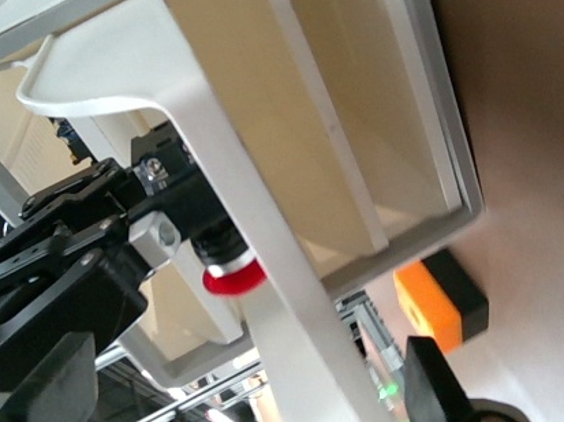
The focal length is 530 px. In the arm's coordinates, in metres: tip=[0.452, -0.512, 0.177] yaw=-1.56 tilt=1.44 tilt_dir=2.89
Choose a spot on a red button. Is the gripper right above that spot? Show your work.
Red button: pixel (234, 276)
Spot straight below the gripper: right of the image
Gap right in the image ≈ -0.031 m
Gap up in the image ≈ -0.129 m
Image right, in the arm's axes = (cos(yaw), sin(yaw)) = (cos(-1.56), sin(-1.56)) = (0.011, -1.000)
Image up, in the arm's axes = (-sin(yaw), cos(yaw)) = (1.000, 0.011)
Move = gap right · image right + gap up · image up = -0.031 · (0.011, -1.000) + (-0.129) · (1.000, 0.011) = (-0.129, 0.030) m
Target = tip + move = (0.452, -0.512) + (-0.129, 0.030) = (0.323, -0.482) m
Length of the move = √((-0.129)² + 0.030²) = 0.132 m
Lined up (within 0.02 m)? 0.132 ≥ 0.02, so no
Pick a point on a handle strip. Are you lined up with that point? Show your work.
Handle strip: pixel (251, 241)
Spot straight below the gripper: right of the image
Gap right in the image ≈ -0.036 m
Gap up in the image ≈ -0.030 m
Image right, in the arm's axes = (cos(yaw), sin(yaw)) = (cos(-1.56), sin(-1.56)) = (0.011, -1.000)
Image up, in the arm's axes = (-sin(yaw), cos(yaw)) = (1.000, 0.011)
Move = gap right · image right + gap up · image up = -0.036 · (0.011, -1.000) + (-0.030) · (1.000, 0.011) = (-0.030, 0.036) m
Target = tip + move = (0.452, -0.512) + (-0.030, 0.036) = (0.422, -0.476) m
Length of the move = √((-0.030)² + 0.036²) = 0.047 m
Lined up (within 0.02 m)? 0.047 ≥ 0.02, so no
